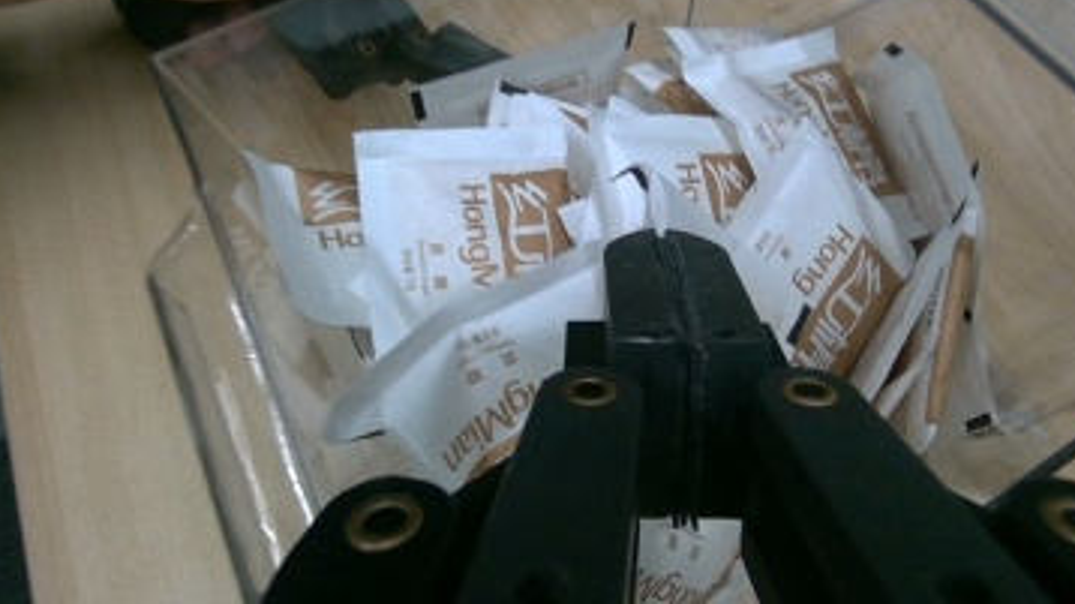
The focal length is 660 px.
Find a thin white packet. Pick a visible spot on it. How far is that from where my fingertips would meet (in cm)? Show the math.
Where the fingertips would meet: at (654, 281), depth ≈ 11.2 cm
Thin white packet: at (463, 190), depth ≈ 15.1 cm
Forward = object depth − fingertip depth = 15.1 − 11.2 = 3.9 cm
Right of the fingertips ≈ -4.1 cm
Down from the fingertips ≈ -1.9 cm
Straight-line distance = √(forward² + right² + down²) = √(3.9² + (-4.1)² + (-1.9)²) = 6.0 cm
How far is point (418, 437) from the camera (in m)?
0.112
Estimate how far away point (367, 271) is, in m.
0.143
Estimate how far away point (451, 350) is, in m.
0.122
